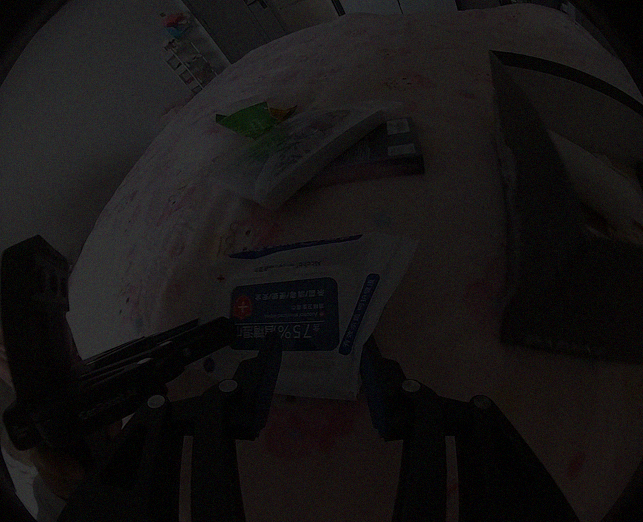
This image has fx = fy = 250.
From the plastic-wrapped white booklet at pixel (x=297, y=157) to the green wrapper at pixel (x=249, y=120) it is 6.6 in.
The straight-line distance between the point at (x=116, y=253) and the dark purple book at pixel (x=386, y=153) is 18.7 in.
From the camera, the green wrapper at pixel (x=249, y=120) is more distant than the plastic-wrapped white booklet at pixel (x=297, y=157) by 3.6 in.
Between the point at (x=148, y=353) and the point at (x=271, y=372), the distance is 2.7 in.
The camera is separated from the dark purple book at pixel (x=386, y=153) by 7.6 in.
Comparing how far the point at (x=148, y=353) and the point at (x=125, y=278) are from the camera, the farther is the point at (x=125, y=278).
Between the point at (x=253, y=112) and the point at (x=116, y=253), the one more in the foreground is the point at (x=253, y=112).
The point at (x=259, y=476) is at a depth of 4.9 in.
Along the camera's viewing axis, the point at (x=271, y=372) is 3.7 in out.
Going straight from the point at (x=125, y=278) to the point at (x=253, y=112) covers 11.8 in.
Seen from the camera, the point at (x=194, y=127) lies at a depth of 19.7 in.
